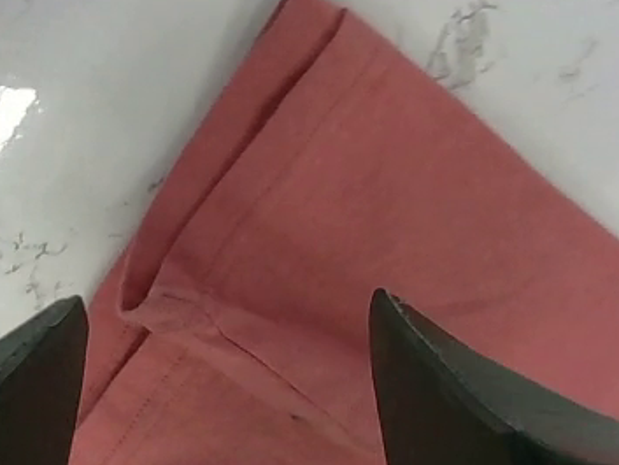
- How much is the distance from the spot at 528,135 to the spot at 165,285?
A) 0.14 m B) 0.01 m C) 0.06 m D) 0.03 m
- A) 0.14 m
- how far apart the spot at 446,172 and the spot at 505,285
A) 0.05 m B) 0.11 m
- A) 0.05 m
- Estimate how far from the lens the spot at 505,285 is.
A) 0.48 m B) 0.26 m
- B) 0.26 m
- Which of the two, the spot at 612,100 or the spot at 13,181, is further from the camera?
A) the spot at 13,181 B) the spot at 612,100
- B) the spot at 612,100
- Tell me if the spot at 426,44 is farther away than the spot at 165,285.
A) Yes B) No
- A) Yes
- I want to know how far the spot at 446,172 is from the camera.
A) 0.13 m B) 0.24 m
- B) 0.24 m
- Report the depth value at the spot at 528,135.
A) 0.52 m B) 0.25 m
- B) 0.25 m
